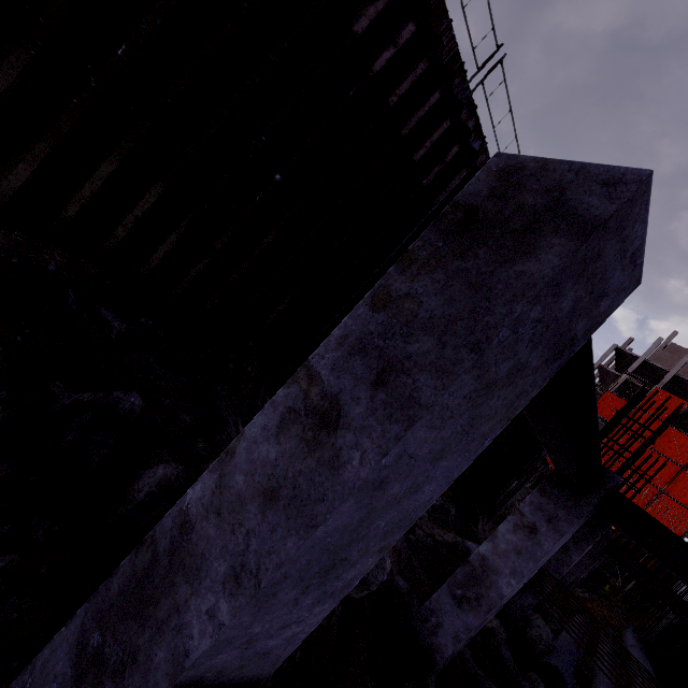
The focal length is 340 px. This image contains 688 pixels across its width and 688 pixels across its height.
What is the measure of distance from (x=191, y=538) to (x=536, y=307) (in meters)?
1.60

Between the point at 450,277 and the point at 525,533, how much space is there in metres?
5.07

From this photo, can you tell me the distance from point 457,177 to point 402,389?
263 inches

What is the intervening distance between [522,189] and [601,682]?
1329 cm

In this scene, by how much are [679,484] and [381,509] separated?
203 feet

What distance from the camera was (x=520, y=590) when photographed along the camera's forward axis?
8.41m

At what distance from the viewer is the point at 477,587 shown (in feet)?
16.0

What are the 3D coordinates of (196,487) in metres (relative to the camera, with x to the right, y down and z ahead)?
(-0.67, 0.65, 1.56)

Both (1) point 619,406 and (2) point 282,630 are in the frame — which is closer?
(2) point 282,630

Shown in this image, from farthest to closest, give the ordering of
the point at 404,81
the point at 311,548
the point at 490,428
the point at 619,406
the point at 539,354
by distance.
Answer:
the point at 619,406 > the point at 404,81 > the point at 490,428 > the point at 539,354 > the point at 311,548

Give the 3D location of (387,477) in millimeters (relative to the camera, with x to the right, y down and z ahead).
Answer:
(152, 468, 1204)

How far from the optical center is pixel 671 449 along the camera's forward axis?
148 feet

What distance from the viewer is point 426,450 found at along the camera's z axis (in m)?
1.25

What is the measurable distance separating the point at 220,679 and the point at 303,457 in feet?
3.06

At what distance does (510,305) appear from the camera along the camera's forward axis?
1.13 m

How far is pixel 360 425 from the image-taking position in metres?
1.23

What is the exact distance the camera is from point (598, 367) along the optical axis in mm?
56406

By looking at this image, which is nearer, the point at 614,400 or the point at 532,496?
the point at 532,496

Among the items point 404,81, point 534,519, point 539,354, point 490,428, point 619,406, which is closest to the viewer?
point 539,354

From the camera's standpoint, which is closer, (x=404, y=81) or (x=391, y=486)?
(x=391, y=486)

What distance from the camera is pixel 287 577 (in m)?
1.20

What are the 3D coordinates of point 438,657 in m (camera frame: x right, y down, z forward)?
(1.30, 4.32, 4.75)

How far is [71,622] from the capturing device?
62.7 inches
